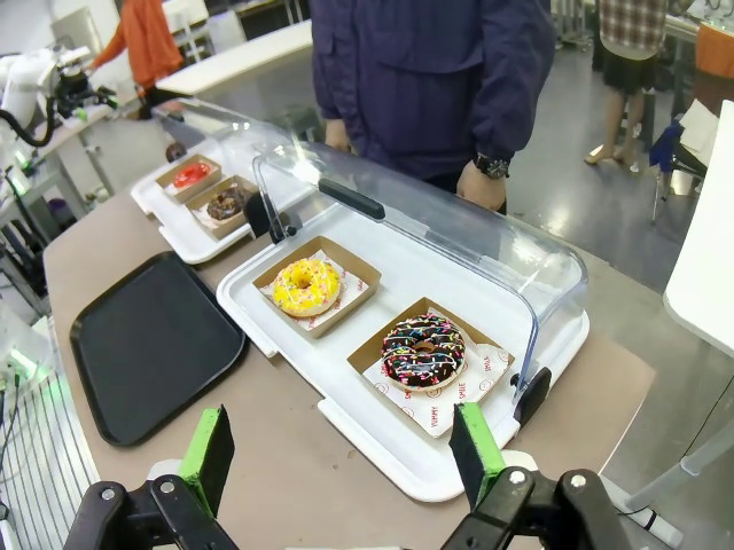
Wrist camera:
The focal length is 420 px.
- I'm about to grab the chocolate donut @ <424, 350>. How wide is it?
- about 90 millimetres
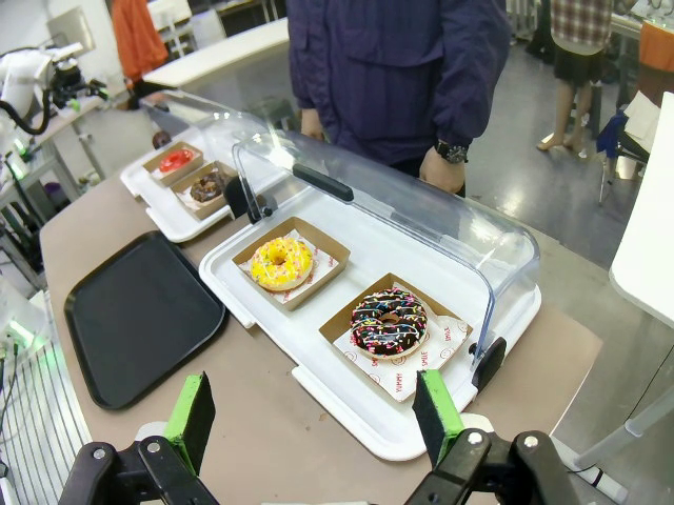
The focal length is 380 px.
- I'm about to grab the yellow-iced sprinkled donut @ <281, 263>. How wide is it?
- about 94 millimetres
